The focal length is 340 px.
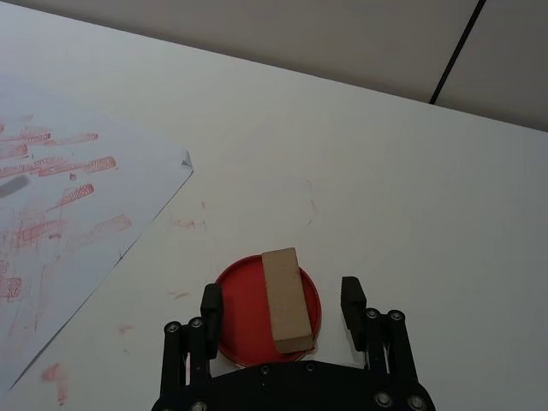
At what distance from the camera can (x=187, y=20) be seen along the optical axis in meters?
0.34

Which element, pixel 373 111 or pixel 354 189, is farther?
pixel 373 111

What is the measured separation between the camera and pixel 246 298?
19.5cm

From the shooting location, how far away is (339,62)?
304mm

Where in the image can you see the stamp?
(287, 301)

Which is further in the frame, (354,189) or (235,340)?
(354,189)

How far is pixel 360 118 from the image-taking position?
279 mm

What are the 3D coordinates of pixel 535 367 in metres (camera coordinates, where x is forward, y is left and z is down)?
(0.178, -0.139, 0.086)

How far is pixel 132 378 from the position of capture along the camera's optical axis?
6.96 inches

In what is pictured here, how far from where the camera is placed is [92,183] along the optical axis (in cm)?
25.0

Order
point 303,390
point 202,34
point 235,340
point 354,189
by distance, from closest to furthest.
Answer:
1. point 303,390
2. point 235,340
3. point 354,189
4. point 202,34

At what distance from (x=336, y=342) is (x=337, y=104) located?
19.3cm

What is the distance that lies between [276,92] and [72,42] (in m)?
0.23

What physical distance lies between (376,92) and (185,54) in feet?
0.63

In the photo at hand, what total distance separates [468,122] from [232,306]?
23.3 centimetres

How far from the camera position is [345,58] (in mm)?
299

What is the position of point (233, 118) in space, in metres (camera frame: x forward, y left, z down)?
(0.284, 0.033, -0.073)

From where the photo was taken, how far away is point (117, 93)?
0.30 m
